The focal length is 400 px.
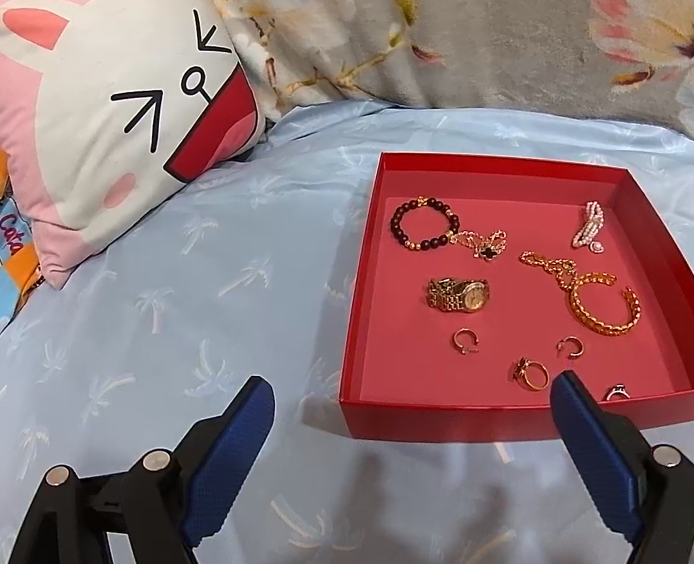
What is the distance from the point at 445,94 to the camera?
45.0 cm

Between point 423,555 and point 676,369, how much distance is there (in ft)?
0.70

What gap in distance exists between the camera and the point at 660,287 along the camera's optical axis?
24.4 cm

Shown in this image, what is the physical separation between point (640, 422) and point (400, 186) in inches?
10.98

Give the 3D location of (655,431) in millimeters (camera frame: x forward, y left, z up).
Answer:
(181, -190, -99)

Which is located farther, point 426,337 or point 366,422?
point 426,337

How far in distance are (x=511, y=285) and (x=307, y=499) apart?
0.21m

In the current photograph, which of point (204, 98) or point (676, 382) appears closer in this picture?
point (676, 382)

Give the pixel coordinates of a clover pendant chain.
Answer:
(483, 243)

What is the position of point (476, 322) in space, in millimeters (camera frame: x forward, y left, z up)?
(262, -89, -28)

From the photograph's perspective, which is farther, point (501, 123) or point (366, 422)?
point (501, 123)

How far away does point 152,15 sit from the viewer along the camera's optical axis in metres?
0.33

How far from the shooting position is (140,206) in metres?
0.38

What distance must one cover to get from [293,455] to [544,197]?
311 mm

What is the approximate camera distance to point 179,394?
24.5 centimetres

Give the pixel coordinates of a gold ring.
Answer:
[530, 374]

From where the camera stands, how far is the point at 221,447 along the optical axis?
0.281 feet

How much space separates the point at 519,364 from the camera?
231 millimetres

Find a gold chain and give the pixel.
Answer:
[548, 264]

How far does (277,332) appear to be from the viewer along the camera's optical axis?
0.900ft

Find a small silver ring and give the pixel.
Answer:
[617, 393]

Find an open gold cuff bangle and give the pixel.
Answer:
(606, 303)
